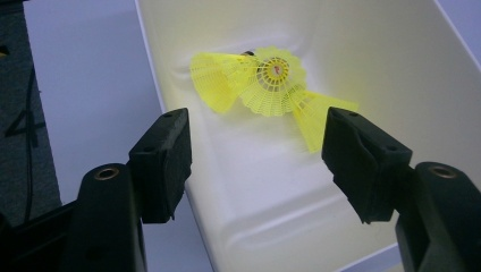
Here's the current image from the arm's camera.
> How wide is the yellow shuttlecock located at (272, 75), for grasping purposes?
About 2.5 inches.
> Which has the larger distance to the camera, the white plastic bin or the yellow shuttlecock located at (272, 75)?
The yellow shuttlecock.
